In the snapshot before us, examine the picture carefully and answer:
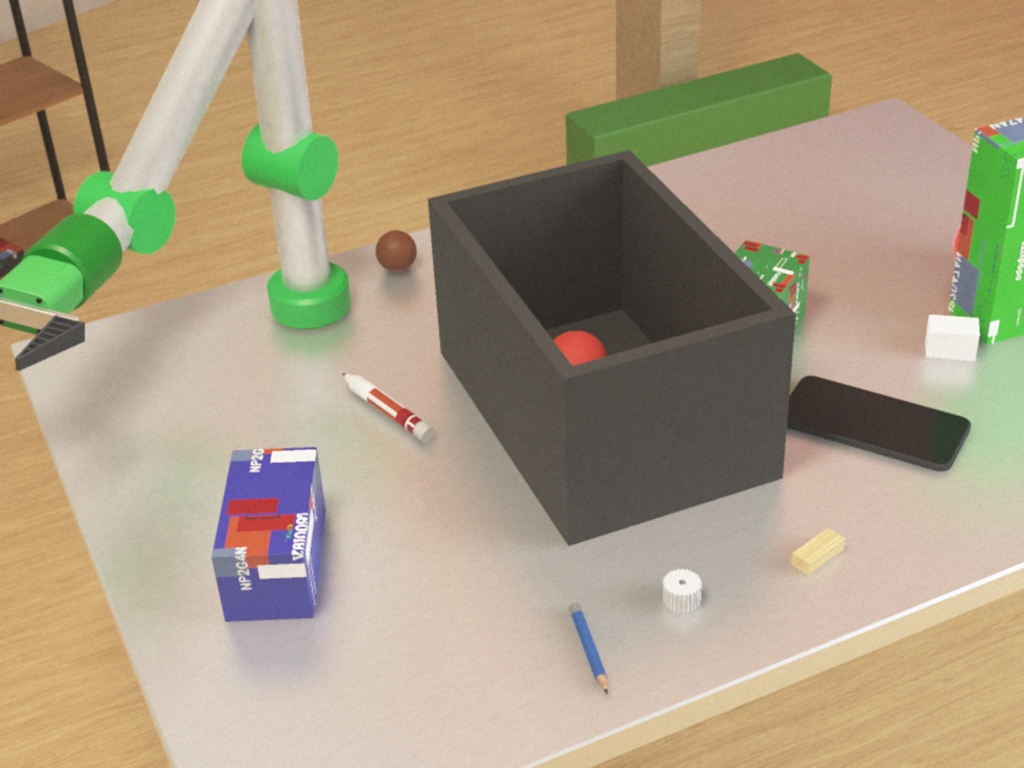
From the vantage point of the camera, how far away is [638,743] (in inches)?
45.46

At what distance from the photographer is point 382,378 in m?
1.487

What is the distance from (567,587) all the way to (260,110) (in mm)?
527

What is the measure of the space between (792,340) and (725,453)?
4.40 inches

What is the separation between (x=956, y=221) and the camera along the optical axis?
1.668m

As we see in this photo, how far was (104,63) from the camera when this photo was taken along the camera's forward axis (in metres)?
3.707

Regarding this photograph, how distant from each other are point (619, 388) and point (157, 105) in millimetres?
497

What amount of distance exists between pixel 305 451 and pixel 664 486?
0.968 ft

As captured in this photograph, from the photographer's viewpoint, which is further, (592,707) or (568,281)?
(568,281)

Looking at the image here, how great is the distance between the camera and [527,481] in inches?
53.31

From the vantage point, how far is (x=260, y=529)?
1.218 metres

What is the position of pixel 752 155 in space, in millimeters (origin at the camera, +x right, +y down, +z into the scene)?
(274, -260, 1800)

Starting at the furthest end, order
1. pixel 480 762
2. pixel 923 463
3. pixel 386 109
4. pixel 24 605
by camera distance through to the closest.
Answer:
pixel 386 109
pixel 24 605
pixel 923 463
pixel 480 762

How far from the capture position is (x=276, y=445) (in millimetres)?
1413

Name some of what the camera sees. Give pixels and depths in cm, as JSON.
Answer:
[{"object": "block", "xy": [952, 337], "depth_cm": 145.9}, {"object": "gear", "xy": [681, 590], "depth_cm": 122.0}]

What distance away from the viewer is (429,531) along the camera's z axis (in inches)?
51.71

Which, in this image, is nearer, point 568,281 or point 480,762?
point 480,762

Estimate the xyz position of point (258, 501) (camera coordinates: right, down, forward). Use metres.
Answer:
(-0.199, 0.092, 1.245)
